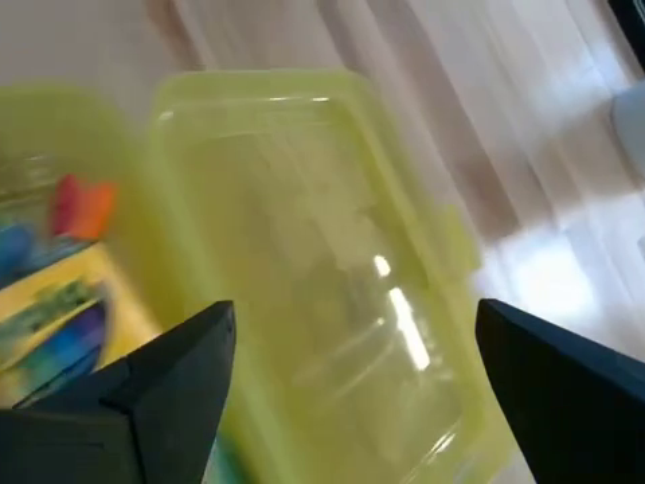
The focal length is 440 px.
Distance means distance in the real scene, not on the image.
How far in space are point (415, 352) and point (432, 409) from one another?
30mm

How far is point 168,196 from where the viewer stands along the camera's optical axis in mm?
194

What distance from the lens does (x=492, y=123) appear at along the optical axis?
1.073 feet

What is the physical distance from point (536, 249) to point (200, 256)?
0.779 ft

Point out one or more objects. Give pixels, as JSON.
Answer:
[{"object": "crayon box", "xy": [4, 335]}]

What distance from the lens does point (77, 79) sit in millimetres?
190

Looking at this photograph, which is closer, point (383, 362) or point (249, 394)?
point (249, 394)

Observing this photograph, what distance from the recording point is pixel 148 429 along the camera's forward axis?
0.062 meters

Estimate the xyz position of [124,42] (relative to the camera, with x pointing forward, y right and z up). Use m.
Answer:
(0.206, -0.094, 0.094)

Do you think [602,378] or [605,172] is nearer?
[602,378]

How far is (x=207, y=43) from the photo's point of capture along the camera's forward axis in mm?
227

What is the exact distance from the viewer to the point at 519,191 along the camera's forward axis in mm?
319

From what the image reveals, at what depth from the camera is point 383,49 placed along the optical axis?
11.47 inches

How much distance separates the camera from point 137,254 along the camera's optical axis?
7.09 inches

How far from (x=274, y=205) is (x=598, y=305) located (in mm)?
263

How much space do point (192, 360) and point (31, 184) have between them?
0.134 metres

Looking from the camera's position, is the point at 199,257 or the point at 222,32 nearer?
the point at 199,257

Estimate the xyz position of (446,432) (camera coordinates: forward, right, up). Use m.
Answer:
(0.230, 0.066, -0.101)
